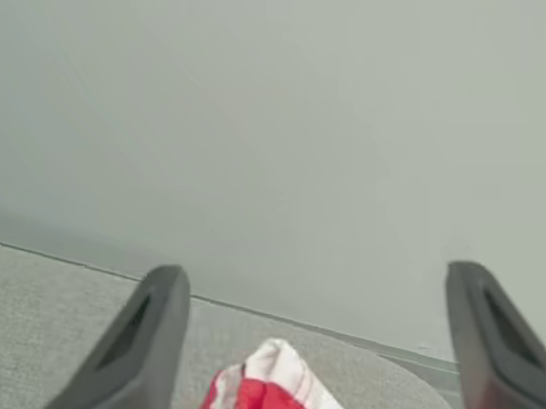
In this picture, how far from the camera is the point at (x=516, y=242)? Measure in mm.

705

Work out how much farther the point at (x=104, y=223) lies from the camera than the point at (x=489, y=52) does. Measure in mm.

109

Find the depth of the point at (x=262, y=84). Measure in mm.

576

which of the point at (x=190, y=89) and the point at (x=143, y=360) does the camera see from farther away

point at (x=190, y=89)

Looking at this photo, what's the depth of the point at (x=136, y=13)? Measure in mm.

535

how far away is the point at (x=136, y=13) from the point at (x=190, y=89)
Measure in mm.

79

